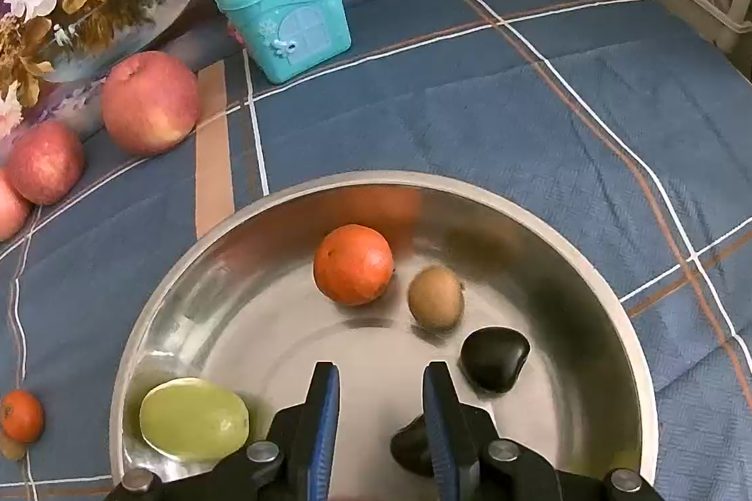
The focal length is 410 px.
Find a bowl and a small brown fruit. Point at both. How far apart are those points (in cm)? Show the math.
Bowl: pixel (573, 334), depth ≈ 15.4 cm
Small brown fruit: pixel (435, 299), depth ≈ 16.9 cm
Gap across the image ≈ 5.9 cm
Depth gap = 16.9 - 15.4 = 1.5 cm
Distance = sqrt(gap across the image^2 + depth gap^2) = sqrt(5.9^2 + 1.5^2) = 6.1 cm
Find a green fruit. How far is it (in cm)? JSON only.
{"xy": [195, 419], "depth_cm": 15.1}
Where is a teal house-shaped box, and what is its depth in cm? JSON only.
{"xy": [284, 16], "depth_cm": 22.8}
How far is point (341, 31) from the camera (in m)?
0.261
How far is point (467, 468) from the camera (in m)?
0.072
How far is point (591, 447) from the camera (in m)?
0.139
